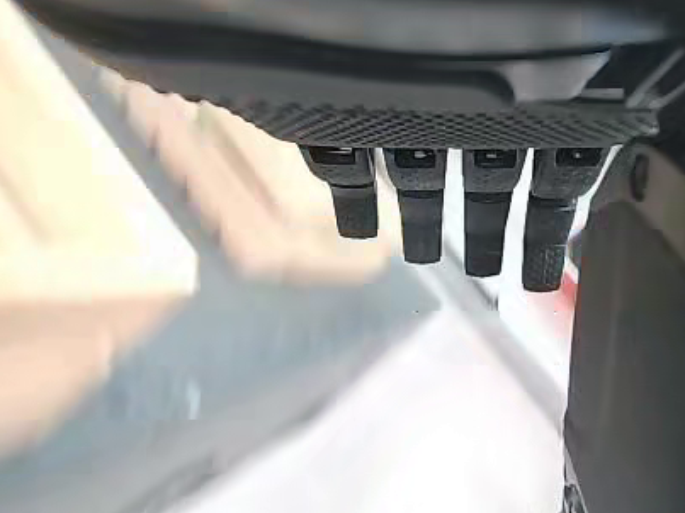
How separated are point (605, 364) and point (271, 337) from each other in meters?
0.49

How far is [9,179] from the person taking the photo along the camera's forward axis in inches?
12.21

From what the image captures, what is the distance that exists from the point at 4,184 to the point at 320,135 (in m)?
0.28

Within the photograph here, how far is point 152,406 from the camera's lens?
0.38 m

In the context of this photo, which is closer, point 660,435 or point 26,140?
point 660,435

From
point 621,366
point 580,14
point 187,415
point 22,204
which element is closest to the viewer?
point 580,14

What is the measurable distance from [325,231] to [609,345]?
1.934ft

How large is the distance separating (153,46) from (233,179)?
553 mm

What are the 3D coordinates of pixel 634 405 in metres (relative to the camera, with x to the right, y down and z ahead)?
(0.039, 0.020, 0.063)

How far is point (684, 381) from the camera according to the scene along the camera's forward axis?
0.173 feet

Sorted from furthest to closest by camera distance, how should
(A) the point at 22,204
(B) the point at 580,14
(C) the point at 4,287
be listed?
(A) the point at 22,204
(C) the point at 4,287
(B) the point at 580,14

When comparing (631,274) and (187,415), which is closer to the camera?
(631,274)

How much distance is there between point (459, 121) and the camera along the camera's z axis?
67mm

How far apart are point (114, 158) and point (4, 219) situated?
67mm

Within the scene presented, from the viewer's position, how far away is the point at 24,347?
270mm

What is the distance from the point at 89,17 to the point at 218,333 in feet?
1.48

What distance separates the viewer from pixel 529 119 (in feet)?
0.20

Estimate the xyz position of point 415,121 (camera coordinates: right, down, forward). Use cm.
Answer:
(1.0, -1.8, 7.1)

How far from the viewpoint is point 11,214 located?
1.009 ft

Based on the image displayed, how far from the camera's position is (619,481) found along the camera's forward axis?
68 mm

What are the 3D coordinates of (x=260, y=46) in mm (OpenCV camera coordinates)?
(-7, -20, 55)

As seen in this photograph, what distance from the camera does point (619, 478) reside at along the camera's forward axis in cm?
6.8

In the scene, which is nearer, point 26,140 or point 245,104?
point 245,104
